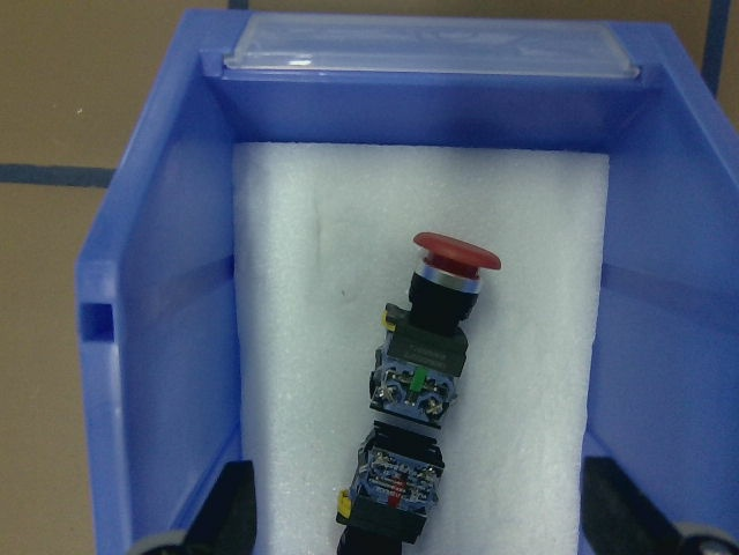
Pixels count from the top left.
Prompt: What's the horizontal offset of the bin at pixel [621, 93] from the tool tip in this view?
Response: Just about 82 millimeters right.

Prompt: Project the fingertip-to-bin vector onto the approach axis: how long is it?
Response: Still 58 millimeters.

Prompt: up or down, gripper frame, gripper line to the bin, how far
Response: Roughly 123 millimeters up.

